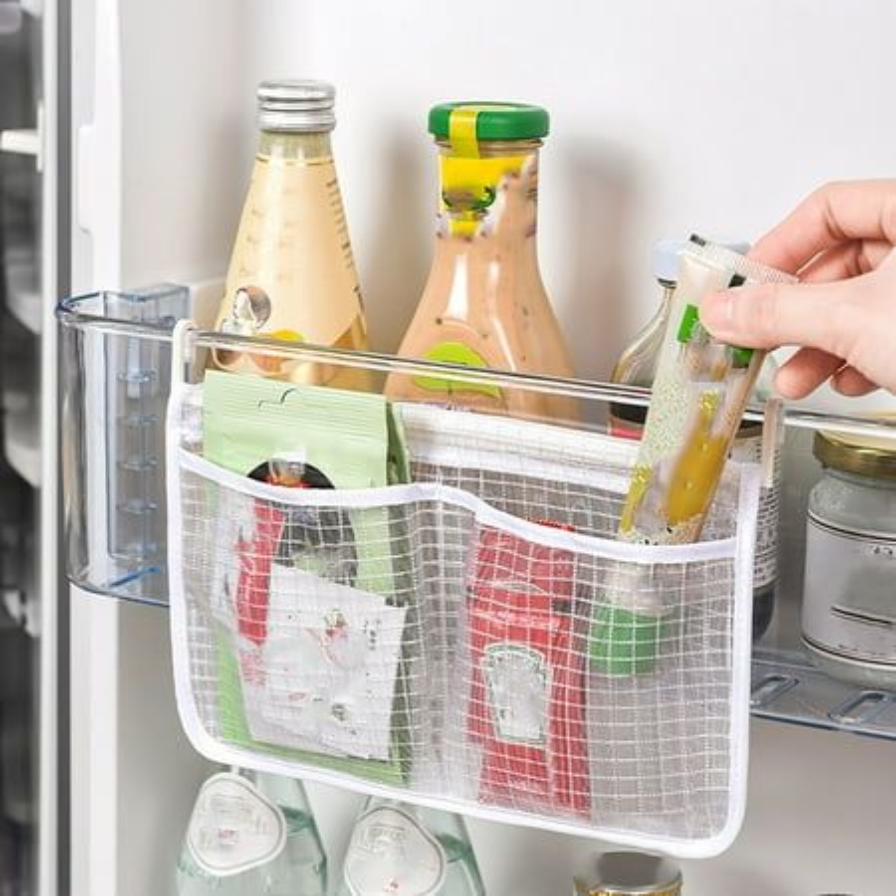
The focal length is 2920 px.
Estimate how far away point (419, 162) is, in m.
1.432
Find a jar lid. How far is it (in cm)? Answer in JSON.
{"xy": [494, 120], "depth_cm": 129.2}
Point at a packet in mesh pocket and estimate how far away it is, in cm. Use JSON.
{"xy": [307, 576], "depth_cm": 127.9}
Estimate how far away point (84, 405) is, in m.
1.363
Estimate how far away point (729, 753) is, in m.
1.223
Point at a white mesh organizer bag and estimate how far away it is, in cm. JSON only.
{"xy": [466, 630], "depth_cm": 126.0}
